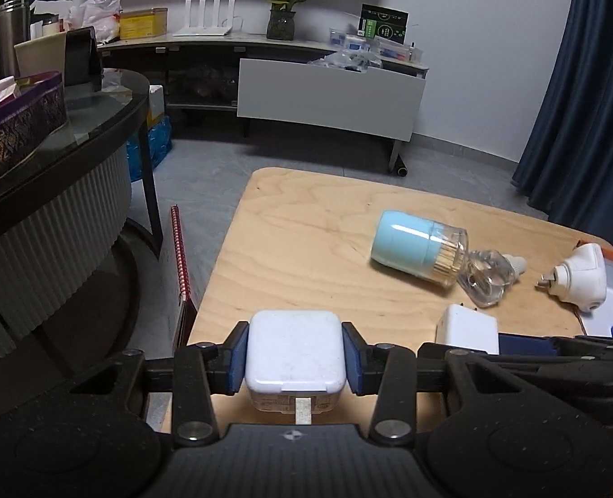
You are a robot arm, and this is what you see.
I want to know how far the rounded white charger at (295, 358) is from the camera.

110 millimeters

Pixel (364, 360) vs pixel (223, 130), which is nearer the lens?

Pixel (364, 360)

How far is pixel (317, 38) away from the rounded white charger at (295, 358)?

1436 millimeters

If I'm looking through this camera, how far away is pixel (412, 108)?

953 millimeters

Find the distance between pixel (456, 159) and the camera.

1483 millimeters

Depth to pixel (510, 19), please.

1027 millimeters

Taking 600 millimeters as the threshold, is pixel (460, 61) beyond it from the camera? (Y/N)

Y

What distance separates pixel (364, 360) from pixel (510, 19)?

1674 millimeters

